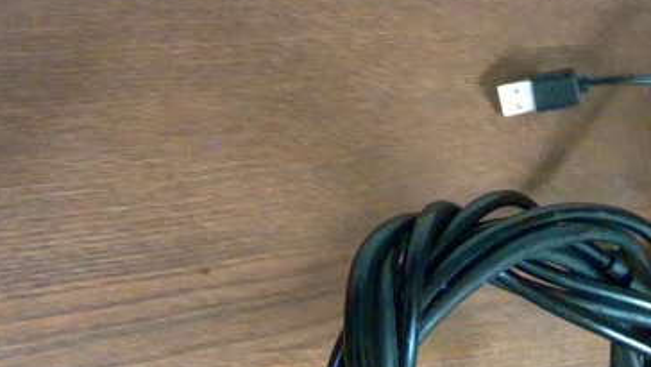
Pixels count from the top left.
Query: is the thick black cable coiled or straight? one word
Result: Coiled
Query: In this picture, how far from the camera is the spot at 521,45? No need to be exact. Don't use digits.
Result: two hundred thirty millimetres
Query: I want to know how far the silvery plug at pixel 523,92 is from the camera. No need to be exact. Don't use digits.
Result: two hundred twenty-two millimetres
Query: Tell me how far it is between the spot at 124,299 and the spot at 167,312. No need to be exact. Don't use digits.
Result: fifteen millimetres
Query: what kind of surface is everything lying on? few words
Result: brown wood-grain surface
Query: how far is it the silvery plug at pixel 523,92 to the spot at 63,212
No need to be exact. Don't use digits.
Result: one hundred seventy-five millimetres
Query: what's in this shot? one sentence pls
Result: A bundle of thick black cable sits at the lower right, with a black USB plug with a silvery end on a thin cord above it, on a brown wood-grain surface.
